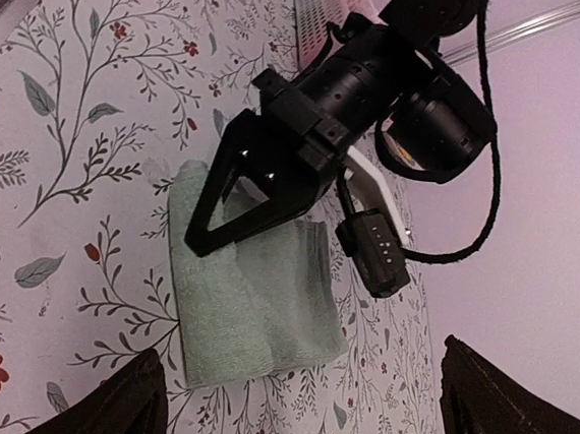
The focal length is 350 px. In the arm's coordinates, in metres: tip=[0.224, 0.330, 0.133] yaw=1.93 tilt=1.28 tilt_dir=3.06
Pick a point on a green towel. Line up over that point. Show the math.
Green towel: at (229, 330)
Where the gripper would land: (119, 367)
Error right in the picture: about 0.053 m
Error up in the picture: about 0.031 m
Picture right, in the arm's axes = (cos(yaw), sin(yaw)) = (cos(1.93), sin(1.93)) = (-0.352, 0.936)
Picture up, in the arm's axes = (-sin(yaw), cos(yaw)) = (-0.936, -0.352)
Move = error right * picture right + error up * picture up = 0.053 * (-0.352, 0.936) + 0.031 * (-0.936, -0.352) = (-0.048, 0.039) m
Goal = tip + move = (0.224, 0.330) + (-0.048, 0.039) = (0.176, 0.369) m
Length of the move = sqrt((-0.048)^2 + 0.039^2) = 0.062 m
Already lined up (within 0.02 m)? 0.062 >= 0.02, so no
